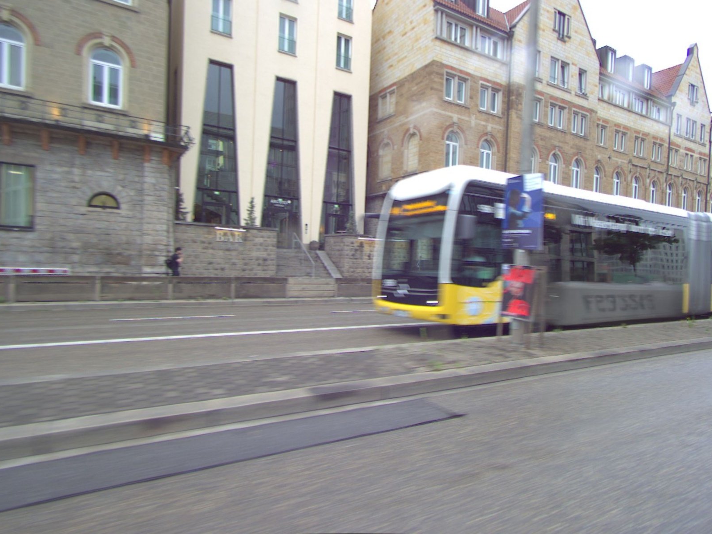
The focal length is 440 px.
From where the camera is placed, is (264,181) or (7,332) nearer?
(7,332)

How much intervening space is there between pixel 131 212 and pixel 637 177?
39031mm

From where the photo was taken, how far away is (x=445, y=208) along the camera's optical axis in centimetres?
965

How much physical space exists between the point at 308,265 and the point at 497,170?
15.1 m

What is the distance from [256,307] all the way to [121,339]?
20.4ft

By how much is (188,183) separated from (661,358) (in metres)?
22.3

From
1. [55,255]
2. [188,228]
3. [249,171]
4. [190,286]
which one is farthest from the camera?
[249,171]

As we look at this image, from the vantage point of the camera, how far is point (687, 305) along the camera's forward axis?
13.4 m

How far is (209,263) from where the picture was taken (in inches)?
783

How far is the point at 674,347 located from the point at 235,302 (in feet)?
41.2

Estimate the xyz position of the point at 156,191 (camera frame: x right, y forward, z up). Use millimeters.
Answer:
(-8160, 17943, 2968)

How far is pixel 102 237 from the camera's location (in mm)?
17176

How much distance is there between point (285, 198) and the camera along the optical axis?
2667cm

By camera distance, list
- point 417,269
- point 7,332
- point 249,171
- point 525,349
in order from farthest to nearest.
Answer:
point 249,171 > point 417,269 > point 7,332 > point 525,349

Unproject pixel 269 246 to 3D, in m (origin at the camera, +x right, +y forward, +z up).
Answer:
(-4.24, 21.31, 0.93)

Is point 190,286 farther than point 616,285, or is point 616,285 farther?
point 190,286

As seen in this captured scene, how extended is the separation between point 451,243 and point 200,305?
332 inches

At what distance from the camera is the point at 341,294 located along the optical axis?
1827 centimetres

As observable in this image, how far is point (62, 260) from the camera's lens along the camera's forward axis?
54.2ft

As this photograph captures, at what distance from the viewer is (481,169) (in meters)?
9.18

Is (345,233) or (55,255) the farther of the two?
(345,233)

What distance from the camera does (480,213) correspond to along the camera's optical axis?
28.6ft

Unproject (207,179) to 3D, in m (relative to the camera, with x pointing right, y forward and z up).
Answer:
(-8.25, 24.34, 4.66)
